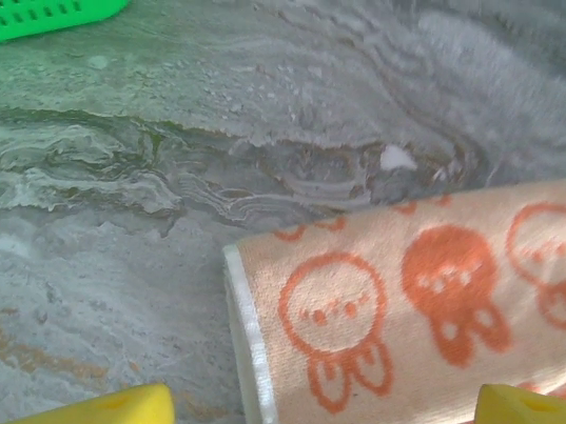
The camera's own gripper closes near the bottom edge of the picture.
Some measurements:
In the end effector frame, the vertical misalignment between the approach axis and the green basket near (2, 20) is 0.089 metres up.
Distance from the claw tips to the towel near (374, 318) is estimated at 0.096 metres.
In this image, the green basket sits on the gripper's left.
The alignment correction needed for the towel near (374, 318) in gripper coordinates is 0.023 metres right and 0.035 metres down.
